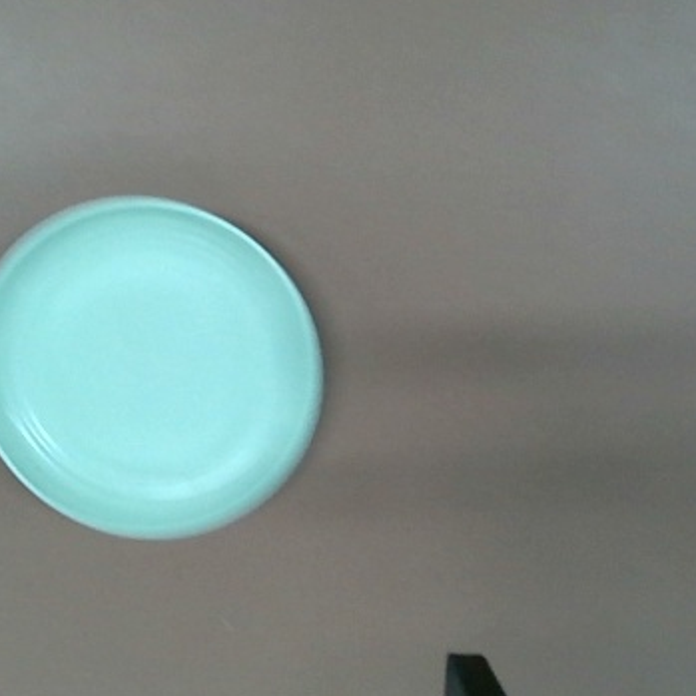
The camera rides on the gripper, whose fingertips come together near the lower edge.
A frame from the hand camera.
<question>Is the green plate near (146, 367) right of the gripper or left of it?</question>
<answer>The answer is left.</answer>
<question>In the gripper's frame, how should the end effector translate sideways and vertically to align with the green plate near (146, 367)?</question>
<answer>You'd move 6.4cm left and 3.8cm up.</answer>
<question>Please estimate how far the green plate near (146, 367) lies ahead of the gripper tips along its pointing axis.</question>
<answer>30.5cm in the pointing direction.</answer>
